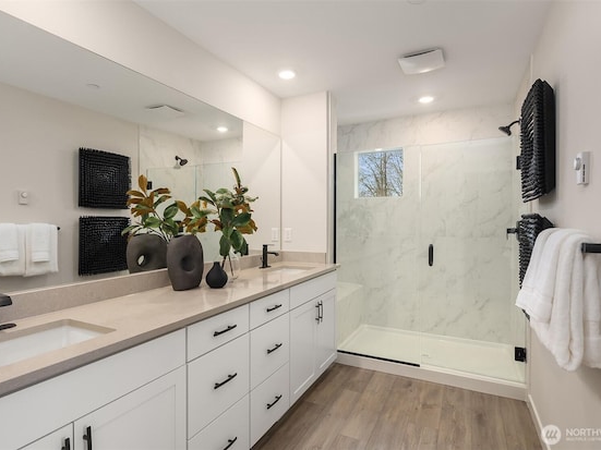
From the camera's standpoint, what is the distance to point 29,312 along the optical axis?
1.27 m

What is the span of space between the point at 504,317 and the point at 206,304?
110 inches

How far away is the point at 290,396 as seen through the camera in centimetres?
210

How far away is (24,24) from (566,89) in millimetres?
2300

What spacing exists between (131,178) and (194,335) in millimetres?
921

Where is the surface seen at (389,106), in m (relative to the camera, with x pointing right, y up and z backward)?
(0.91, 1.22, -3.40)

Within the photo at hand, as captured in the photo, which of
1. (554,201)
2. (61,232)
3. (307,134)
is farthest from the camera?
(307,134)

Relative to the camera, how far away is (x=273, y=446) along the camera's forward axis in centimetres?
187

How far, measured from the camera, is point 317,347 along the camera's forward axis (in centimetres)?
252

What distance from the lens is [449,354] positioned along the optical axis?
9.94 feet

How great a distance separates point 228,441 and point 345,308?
77.0 inches

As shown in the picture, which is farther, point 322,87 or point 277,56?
point 322,87

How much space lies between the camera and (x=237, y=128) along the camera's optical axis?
101 inches

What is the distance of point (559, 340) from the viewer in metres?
1.05

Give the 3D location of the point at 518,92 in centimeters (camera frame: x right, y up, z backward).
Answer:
(195, 119, -303)

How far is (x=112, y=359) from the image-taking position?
1026 mm

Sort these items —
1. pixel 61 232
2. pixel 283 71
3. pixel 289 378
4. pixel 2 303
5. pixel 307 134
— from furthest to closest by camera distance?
pixel 307 134, pixel 283 71, pixel 289 378, pixel 61 232, pixel 2 303

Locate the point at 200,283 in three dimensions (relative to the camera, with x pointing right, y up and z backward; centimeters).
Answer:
(-60, -35, -195)

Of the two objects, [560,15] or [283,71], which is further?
[283,71]

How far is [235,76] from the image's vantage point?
8.28ft

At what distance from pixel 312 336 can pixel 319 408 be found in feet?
1.55

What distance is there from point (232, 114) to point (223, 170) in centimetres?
43

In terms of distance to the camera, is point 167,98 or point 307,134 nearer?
point 167,98
